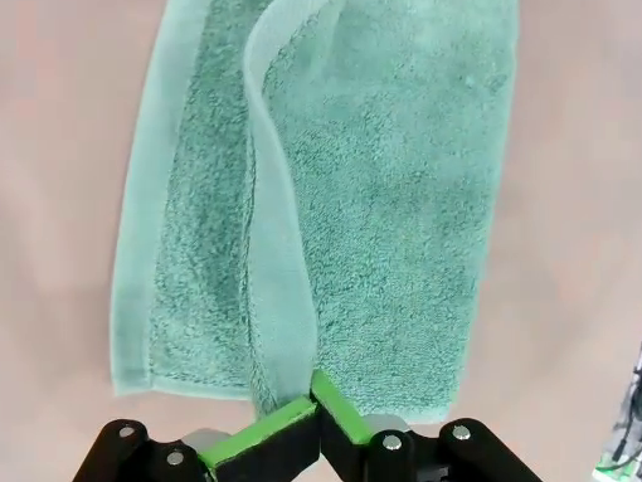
- Camera-to-green towel seen at column 400, row 173 range? Answer in a sentence.
- The green towel seen at column 400, row 173 appears at a camera distance of 21.5 cm.
- distance from camera to pixel column 45, row 292? Answer in a sentence.
- The photo places pixel column 45, row 292 at a depth of 16.3 cm.
- Depth reading at pixel column 171, row 83? Answer in a sentence.
- The camera is separated from pixel column 171, row 83 by 17.2 cm.
